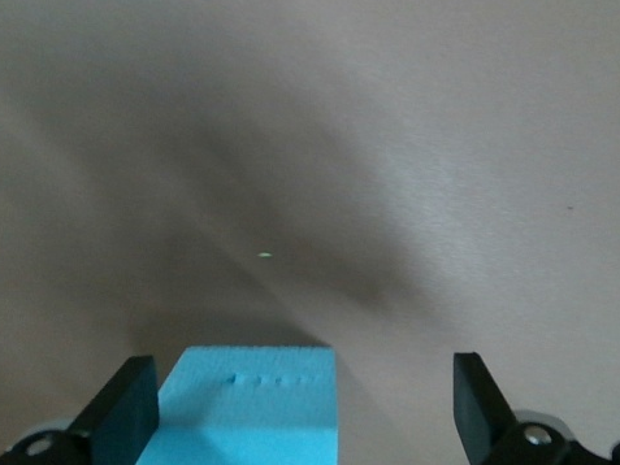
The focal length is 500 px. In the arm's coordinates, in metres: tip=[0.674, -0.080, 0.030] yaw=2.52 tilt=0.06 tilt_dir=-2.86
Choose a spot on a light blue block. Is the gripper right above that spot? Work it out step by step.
Light blue block: at (241, 417)
Spot straight below the gripper: (308, 323)
Offset right in the picture: about -0.019 m
Offset up in the picture: about -0.010 m
Picture right, in the arm's axes = (cos(yaw), sin(yaw)) = (cos(2.52), sin(2.52)) = (-0.813, 0.582)
Picture up, in the arm's axes = (-sin(yaw), cos(yaw)) = (-0.582, -0.813)
Move = offset right * picture right + offset up * picture up = -0.019 * (-0.813, 0.582) + (-0.010) * (-0.582, -0.813) = (0.021, -0.003) m
Goal = tip + move = (0.674, -0.080) + (0.021, -0.003) = (0.695, -0.083) m
Length of the move = sqrt(0.021^2 + (-0.003)^2) = 0.021 m
Lined up (within 0.02 m)? 0.021 >= 0.02, so no
